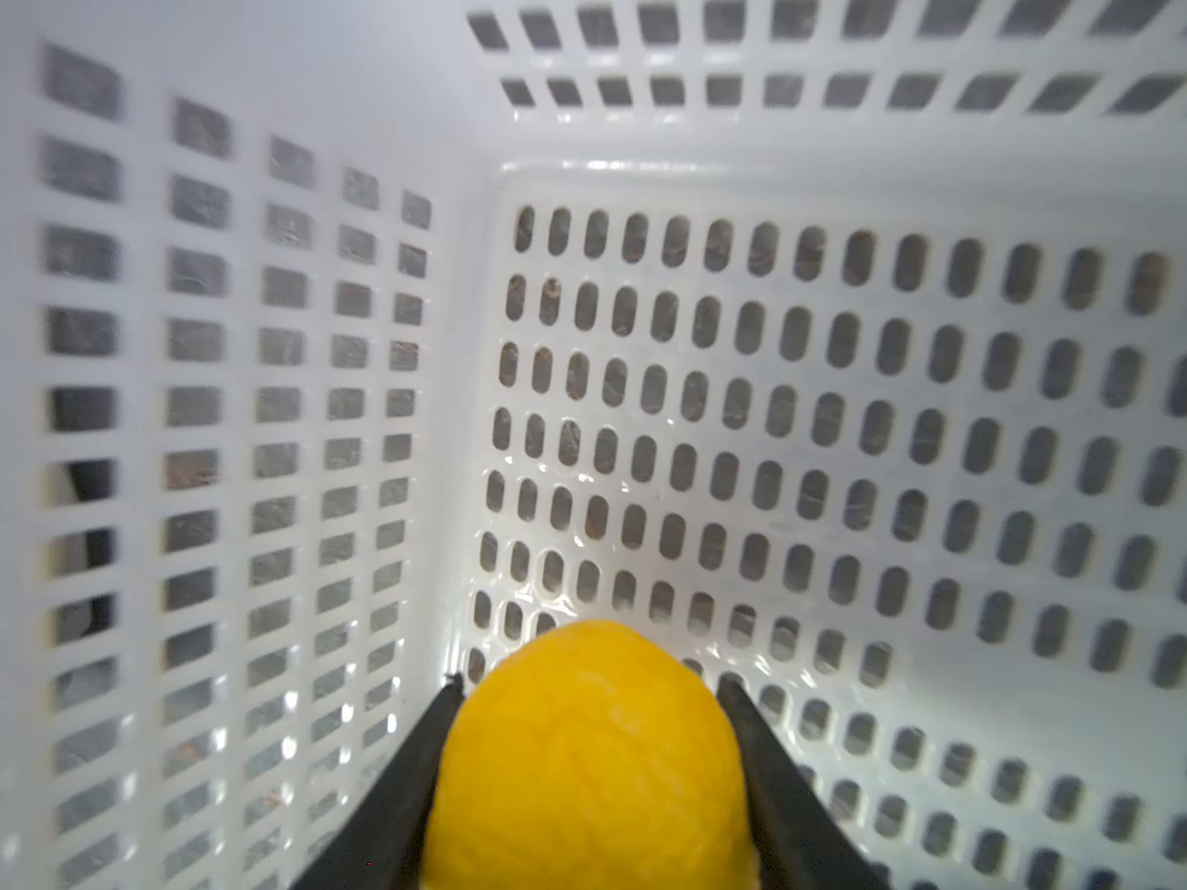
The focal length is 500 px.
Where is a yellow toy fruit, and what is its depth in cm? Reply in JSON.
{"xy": [591, 789], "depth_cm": 6.4}
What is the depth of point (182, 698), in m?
0.094
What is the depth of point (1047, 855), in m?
0.106
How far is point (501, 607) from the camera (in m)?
0.141
